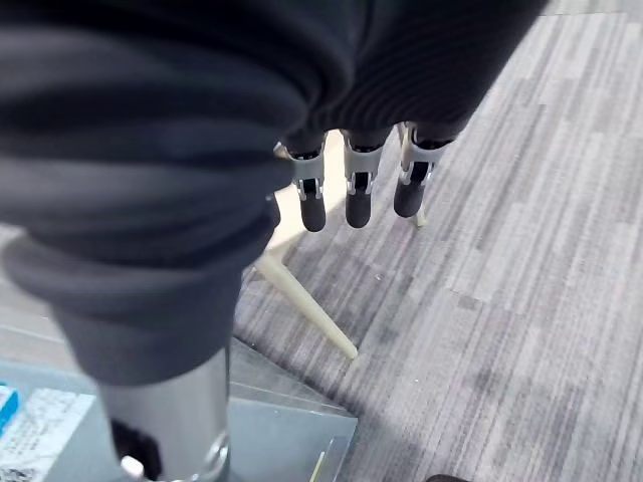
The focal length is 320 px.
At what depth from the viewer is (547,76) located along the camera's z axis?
796 millimetres

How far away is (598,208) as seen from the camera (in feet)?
1.971

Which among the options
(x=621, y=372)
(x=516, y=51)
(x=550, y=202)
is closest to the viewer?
(x=621, y=372)

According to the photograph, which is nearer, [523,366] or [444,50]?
[444,50]

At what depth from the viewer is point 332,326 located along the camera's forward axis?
0.495 m

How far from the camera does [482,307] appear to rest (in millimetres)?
590

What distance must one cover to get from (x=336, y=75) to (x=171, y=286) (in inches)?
1.91

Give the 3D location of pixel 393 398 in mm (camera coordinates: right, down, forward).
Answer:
(158, 257, 574)

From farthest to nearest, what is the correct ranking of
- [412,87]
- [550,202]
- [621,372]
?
1. [550,202]
2. [621,372]
3. [412,87]

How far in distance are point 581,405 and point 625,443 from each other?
67 millimetres

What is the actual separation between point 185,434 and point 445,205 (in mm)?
749

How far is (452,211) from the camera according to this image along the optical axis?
2.329 ft

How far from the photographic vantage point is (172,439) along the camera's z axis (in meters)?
0.079

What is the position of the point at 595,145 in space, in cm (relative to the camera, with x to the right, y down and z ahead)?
(61.3, -23.5, 66.5)

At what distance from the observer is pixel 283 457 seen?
1.209 feet

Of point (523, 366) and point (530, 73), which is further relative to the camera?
point (530, 73)

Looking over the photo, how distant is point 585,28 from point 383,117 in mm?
1184

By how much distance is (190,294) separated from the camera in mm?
60

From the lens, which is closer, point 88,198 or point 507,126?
point 88,198

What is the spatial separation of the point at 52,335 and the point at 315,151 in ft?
0.672

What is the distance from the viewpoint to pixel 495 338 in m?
0.558

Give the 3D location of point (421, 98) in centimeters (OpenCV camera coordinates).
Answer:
(2.7, -3.7, 7.5)

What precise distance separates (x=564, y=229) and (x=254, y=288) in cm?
67.6
